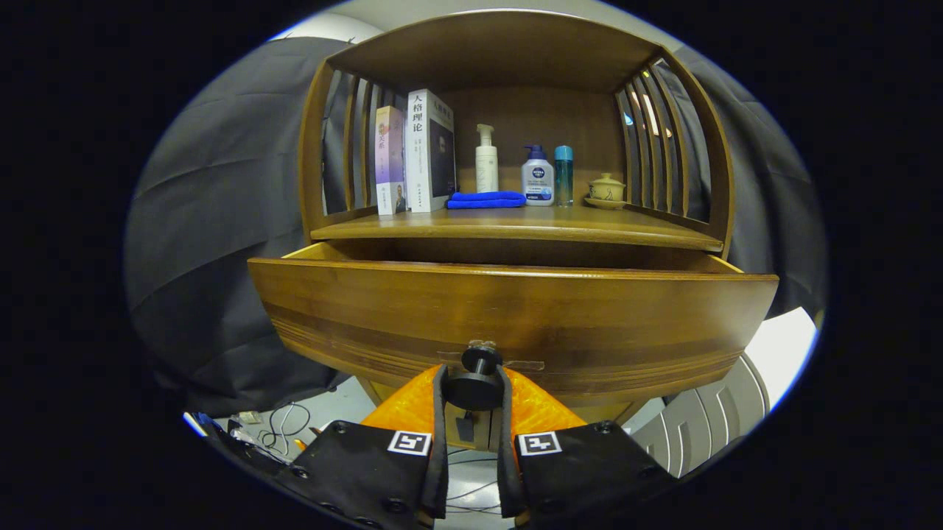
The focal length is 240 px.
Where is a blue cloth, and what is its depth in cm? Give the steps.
Position in the image: (486, 199)
Endpoints: (447, 201), (526, 199)
Span in the image = √((526 - 447)² + (201 - 199)²) = 79 px
Physical span ≈ 13.4 cm
Depth = focal length · physical span / span in the image = 240 · 13.4 / 79 = 40.7 cm
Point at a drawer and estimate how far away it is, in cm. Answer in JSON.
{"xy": [516, 316], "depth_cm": 13.4}
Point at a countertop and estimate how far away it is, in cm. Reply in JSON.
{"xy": [516, 224], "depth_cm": 23.4}
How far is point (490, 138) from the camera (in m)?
0.408
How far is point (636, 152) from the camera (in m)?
0.367
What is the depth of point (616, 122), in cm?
39.1
